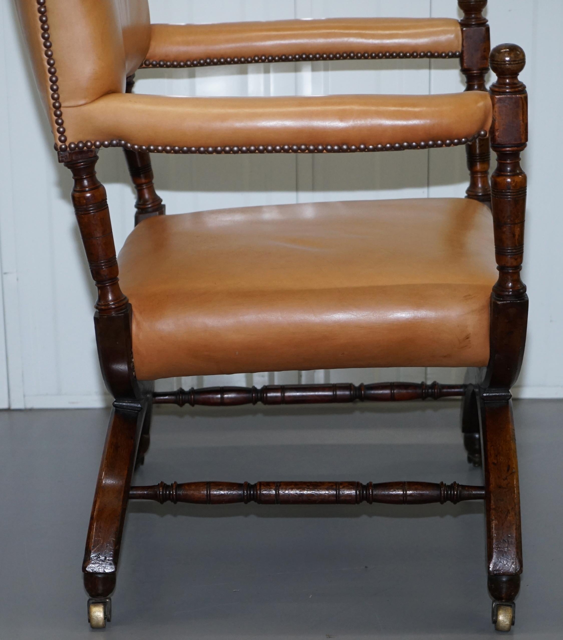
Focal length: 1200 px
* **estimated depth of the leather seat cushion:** 1.53 m
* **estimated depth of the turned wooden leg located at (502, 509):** 1.58 m
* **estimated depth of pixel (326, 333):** 1.51 m
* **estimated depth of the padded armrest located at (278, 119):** 1.41 m
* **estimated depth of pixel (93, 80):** 1.43 m
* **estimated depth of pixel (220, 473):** 2.07 m
